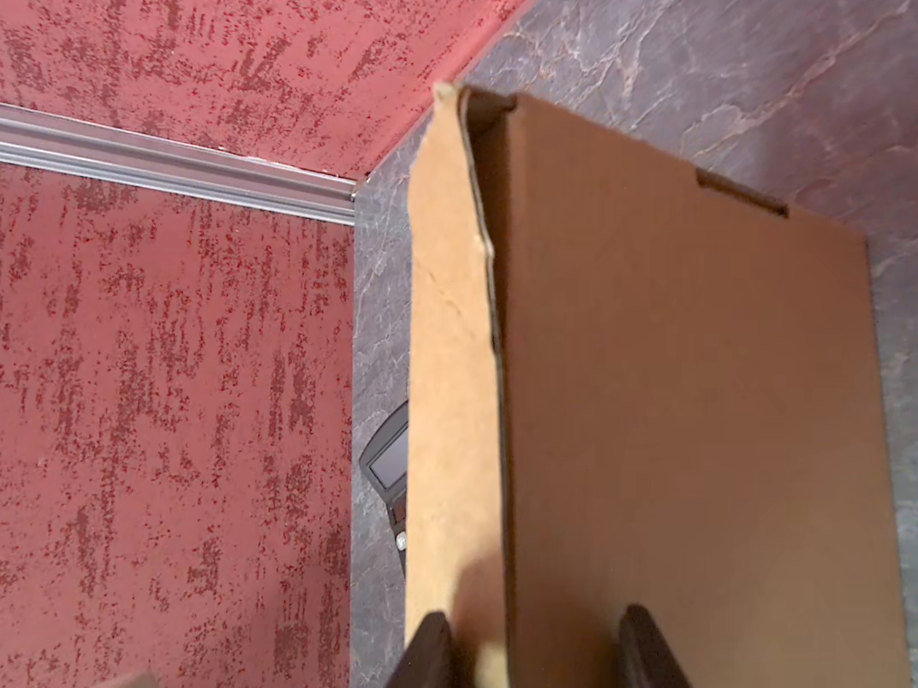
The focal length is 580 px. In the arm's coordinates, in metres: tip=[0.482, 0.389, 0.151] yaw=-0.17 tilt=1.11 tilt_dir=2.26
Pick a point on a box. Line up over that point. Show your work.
Box: pixel (651, 446)
Going straight down, the gripper lands at: (820, 562)
Offset right in the image ≈ 0.009 m, after correcting for the viewing angle (in raw pixels, the point is left of the landing spot)
Offset up in the image ≈ 0.029 m
Image right, in the arm's axes = (cos(yaw), sin(yaw)) = (cos(-0.17), sin(-0.17)) = (0.986, -0.169)
Image up, in the arm's axes = (-sin(yaw), cos(yaw)) = (0.169, 0.986)
Move = offset right × image right + offset up × image up = 0.009 × (0.986, -0.169) + 0.029 × (0.169, 0.986) = (0.014, 0.027) m
Target = tip + move = (0.482, 0.389) + (0.014, 0.027) = (0.496, 0.416) m
Distance to move = √(0.014² + 0.027²) = 0.030 m
Lined up before the move (within 0.02 m)? 0.030 ≥ 0.02, so no
